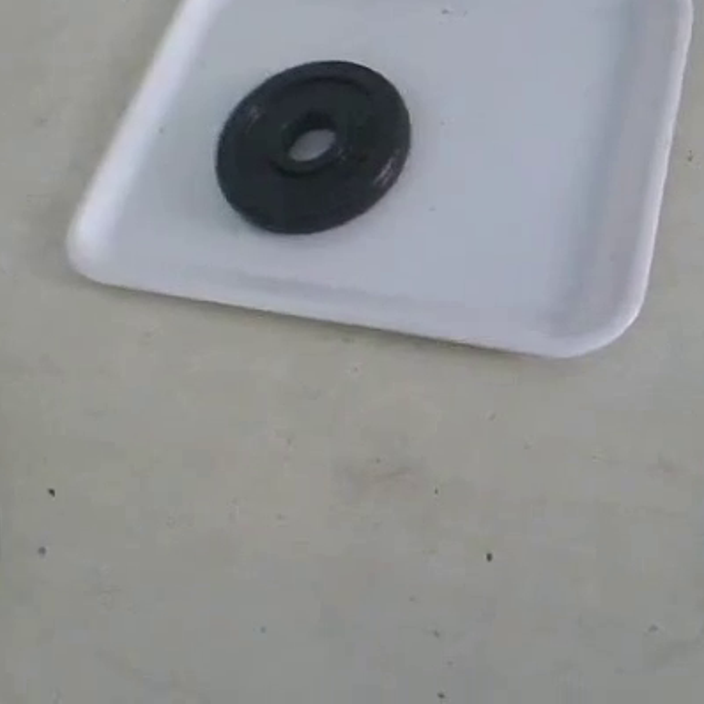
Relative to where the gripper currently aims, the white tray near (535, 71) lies 86 mm right and 9 mm up.
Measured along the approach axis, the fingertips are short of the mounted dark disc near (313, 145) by 294 mm.
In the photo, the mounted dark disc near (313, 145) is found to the left of the gripper.
